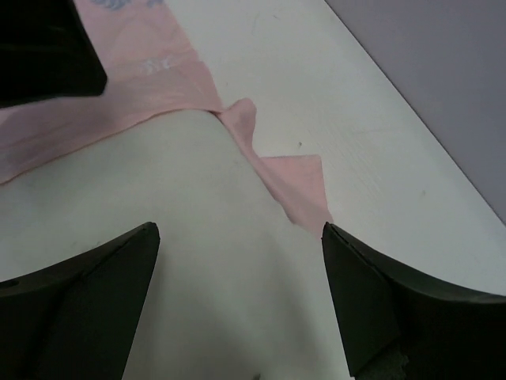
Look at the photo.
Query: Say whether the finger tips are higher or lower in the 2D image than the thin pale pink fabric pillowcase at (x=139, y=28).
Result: lower
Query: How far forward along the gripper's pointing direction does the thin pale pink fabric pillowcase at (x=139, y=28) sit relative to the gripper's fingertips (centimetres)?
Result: about 33.8 centimetres
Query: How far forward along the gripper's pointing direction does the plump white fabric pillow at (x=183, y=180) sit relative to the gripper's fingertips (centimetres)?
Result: about 6.2 centimetres
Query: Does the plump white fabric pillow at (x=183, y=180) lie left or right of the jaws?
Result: left
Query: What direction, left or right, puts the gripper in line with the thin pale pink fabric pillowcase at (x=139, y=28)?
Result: left
